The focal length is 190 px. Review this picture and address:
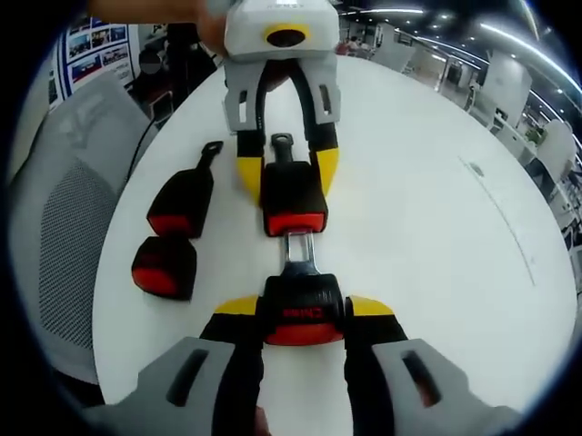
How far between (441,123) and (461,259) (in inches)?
18.56

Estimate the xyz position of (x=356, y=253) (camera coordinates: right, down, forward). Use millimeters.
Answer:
(49, 31, 155)

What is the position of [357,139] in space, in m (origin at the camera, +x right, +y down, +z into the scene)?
(0.095, -0.122, 0.275)

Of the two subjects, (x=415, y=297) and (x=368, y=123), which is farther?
(x=368, y=123)

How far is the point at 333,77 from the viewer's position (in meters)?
0.125

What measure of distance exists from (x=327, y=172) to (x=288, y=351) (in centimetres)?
14.6

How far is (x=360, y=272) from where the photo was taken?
145 millimetres

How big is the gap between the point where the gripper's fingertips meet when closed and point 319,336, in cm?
3.2

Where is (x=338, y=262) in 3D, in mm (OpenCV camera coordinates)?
(33, 37, 150)

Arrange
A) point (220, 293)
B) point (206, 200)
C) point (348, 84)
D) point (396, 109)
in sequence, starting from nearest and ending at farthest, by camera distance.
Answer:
point (220, 293)
point (206, 200)
point (396, 109)
point (348, 84)

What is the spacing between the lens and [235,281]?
0.137 meters

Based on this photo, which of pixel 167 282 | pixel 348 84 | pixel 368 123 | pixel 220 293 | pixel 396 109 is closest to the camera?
pixel 167 282

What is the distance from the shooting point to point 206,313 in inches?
4.66

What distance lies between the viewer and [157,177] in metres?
0.209

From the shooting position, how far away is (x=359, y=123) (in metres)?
0.315

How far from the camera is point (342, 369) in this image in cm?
9.8

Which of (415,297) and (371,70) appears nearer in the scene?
(415,297)

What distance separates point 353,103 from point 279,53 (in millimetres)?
353

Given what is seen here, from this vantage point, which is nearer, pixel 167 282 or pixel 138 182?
pixel 167 282

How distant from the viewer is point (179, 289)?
0.107 meters

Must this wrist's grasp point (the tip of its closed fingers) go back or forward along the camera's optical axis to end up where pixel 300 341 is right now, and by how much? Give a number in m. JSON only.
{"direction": "back", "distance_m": 0.030}

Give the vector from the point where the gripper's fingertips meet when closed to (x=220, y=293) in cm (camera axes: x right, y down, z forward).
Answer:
(-6.2, -0.4, 0.4)

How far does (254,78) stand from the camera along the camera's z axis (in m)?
0.115

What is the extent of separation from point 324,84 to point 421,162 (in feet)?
0.715

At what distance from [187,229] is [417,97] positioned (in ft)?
2.652

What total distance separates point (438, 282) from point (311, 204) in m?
0.140

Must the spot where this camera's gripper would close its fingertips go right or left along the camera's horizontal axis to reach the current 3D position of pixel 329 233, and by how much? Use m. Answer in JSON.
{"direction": "right", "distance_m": 0.024}
